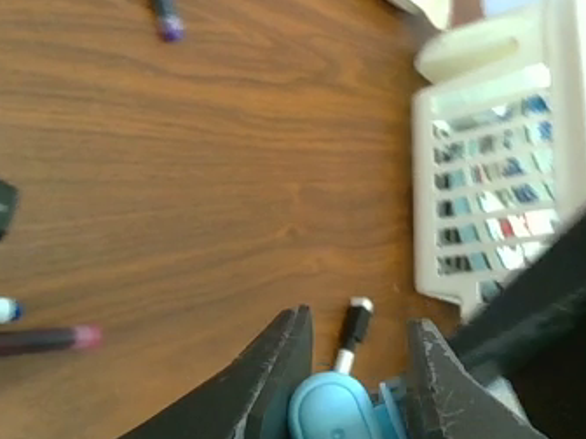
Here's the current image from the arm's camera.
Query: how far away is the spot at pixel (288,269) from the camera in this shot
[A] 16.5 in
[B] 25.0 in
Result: [A]
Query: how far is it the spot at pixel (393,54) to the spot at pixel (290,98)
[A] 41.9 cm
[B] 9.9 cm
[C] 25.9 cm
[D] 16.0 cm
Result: [D]
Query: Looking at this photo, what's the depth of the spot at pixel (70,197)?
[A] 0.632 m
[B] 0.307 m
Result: [B]
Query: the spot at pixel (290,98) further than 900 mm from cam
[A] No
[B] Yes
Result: [A]
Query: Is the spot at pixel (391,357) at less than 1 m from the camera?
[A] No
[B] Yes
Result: [B]
